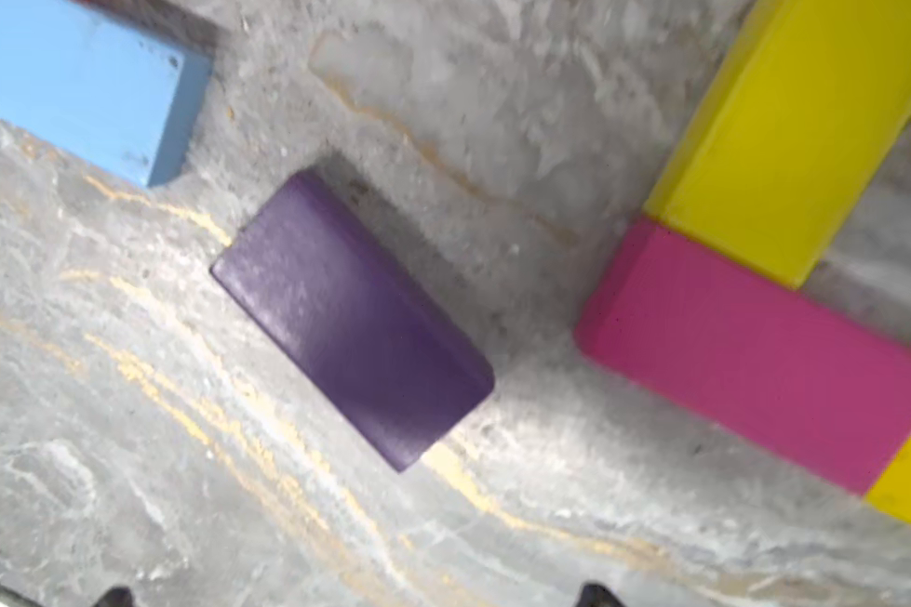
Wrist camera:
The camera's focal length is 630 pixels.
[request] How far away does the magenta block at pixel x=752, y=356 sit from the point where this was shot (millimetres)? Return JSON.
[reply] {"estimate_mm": 121}
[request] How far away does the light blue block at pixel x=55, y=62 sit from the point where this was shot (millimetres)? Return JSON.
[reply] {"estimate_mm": 132}
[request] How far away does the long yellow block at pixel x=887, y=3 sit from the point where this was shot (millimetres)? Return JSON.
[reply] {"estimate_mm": 106}
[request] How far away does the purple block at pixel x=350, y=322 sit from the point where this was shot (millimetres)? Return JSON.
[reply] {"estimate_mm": 134}
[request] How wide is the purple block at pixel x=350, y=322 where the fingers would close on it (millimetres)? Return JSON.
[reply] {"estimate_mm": 30}
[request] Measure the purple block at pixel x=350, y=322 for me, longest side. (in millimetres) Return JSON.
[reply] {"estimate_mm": 59}
